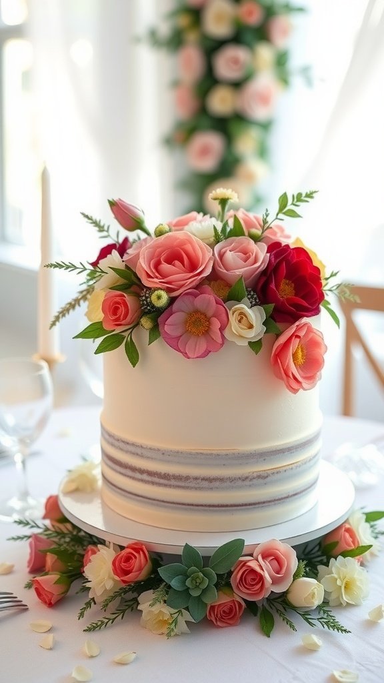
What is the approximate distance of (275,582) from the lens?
0.85m

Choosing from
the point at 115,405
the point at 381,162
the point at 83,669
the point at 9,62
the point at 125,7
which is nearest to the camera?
the point at 83,669

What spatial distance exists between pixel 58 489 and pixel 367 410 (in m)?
1.80

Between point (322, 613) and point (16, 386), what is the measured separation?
57cm

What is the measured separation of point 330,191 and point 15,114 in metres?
2.34

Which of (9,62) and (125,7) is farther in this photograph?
(9,62)

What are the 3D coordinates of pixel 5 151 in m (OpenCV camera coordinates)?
(-1.07, -1.09, 4.31)

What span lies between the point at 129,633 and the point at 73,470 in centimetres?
29

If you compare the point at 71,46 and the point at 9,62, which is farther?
the point at 9,62

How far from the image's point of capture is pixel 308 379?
0.88 m

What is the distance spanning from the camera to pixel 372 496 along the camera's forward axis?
3.97ft

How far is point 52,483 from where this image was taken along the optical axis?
50.2 inches

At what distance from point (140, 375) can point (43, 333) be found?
1.68 feet

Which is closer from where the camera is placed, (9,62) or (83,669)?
(83,669)

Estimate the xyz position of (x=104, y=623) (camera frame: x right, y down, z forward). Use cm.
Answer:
(-10, 32, 85)

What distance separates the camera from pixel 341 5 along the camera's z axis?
2.48 meters

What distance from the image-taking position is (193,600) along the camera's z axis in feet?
2.74

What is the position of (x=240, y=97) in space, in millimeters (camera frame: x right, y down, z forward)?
(179, -907, 2795)

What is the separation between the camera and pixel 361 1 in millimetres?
2410

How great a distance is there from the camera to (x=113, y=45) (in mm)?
3355

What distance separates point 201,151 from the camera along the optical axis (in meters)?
2.91

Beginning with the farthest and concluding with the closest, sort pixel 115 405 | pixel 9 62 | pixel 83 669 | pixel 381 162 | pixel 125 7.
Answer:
pixel 9 62, pixel 125 7, pixel 381 162, pixel 115 405, pixel 83 669

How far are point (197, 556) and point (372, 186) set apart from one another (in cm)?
187
